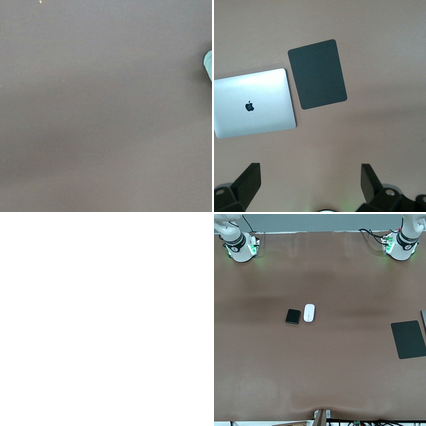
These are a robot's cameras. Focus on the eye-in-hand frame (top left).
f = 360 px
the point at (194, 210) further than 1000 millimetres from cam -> no
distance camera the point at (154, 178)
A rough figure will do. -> ~681 millimetres
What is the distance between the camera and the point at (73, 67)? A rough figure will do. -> ~627 millimetres
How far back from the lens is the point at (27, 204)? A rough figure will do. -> ~686 millimetres
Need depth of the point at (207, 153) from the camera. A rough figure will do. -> ~672 millimetres
